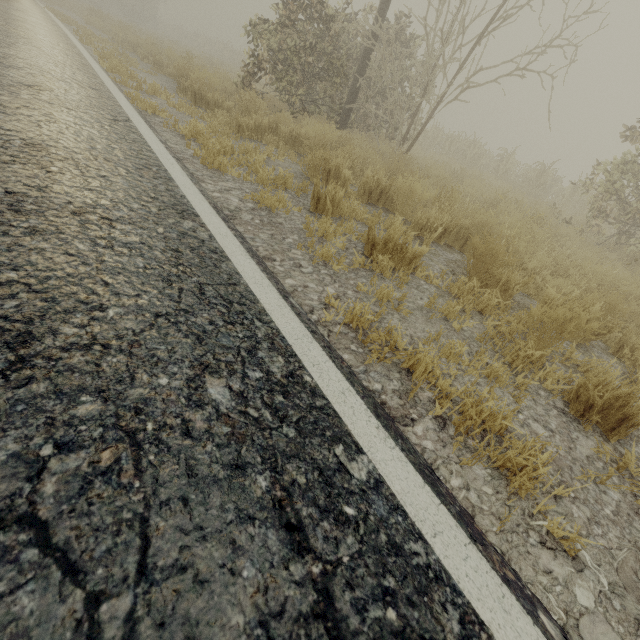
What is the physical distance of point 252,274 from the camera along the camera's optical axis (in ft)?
6.35

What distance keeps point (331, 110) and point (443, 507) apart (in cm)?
1073

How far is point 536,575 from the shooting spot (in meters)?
1.15

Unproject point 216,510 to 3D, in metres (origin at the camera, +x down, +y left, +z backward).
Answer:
(0.51, 0.28, -0.86)

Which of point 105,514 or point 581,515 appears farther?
point 581,515

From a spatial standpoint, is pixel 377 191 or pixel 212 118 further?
pixel 212 118

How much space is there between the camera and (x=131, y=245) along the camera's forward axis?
171cm

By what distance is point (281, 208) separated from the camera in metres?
3.51

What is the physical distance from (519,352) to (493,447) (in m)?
1.05

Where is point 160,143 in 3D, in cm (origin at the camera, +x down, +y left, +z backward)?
(-192, 173, -348)

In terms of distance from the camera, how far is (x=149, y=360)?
45.7 inches

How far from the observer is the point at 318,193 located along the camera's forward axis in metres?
3.67

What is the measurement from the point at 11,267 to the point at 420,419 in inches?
74.6

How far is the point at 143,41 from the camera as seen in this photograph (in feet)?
38.8

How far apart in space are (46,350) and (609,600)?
218cm

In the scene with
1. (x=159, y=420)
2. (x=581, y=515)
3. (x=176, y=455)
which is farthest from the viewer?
(x=581, y=515)

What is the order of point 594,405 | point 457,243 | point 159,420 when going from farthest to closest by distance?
point 457,243 → point 594,405 → point 159,420

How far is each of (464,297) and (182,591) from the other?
299 centimetres

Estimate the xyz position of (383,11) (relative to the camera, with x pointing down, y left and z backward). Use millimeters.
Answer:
(-7728, -1591, -8016)

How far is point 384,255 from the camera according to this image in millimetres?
3158

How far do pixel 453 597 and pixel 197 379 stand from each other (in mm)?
1034

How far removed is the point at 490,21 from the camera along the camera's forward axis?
6711mm
